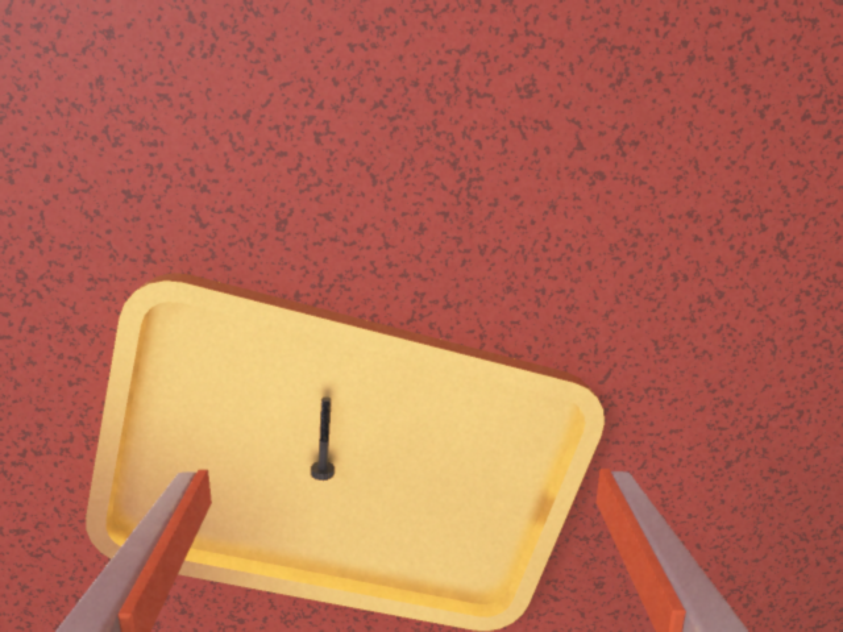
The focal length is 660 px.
left/right shift for the bolt: left 32 millimeters
vertical TCP jog to the surface at (216, 577) in wrist frame: down 99 millimeters
the tray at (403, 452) distance (gripper tips): 111 millimeters
tip-to-surface at (224, 125) offset: left 60 millimeters, then up 74 millimeters, then forward 99 millimeters
up/down move to align with the surface at (291, 283) (tool frame): up 20 millimeters
sideways move to the surface at (291, 283): left 41 millimeters
